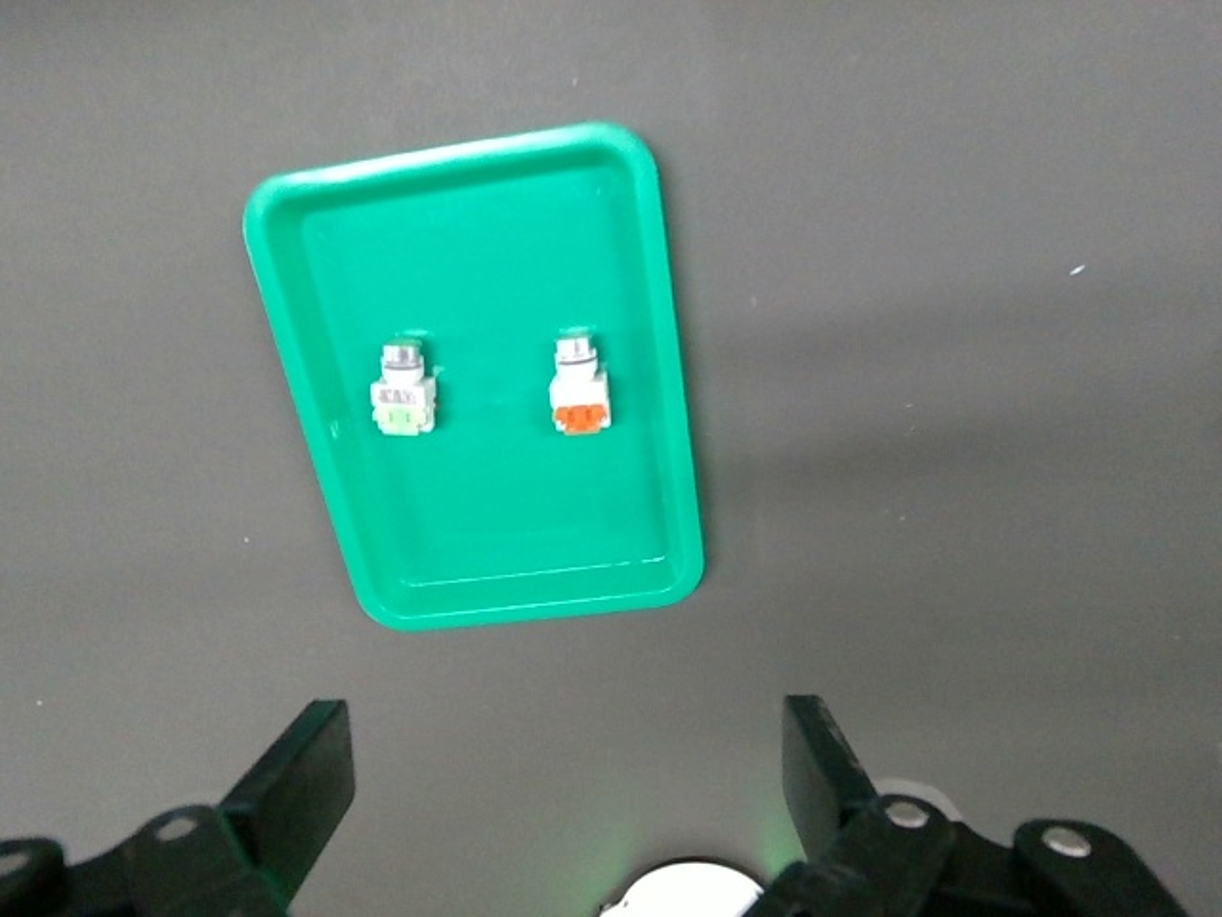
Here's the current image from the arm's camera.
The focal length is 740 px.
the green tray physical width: 26.3cm
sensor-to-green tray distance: 49.0cm
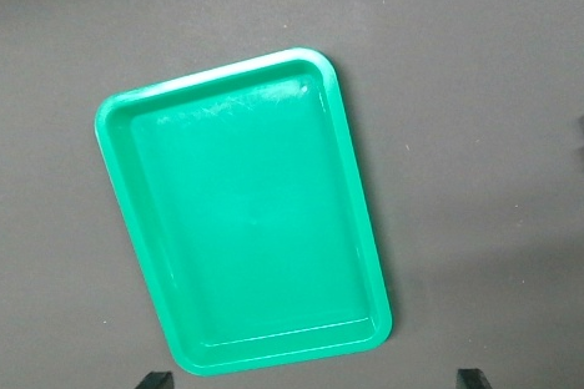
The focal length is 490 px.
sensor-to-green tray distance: 53.4cm
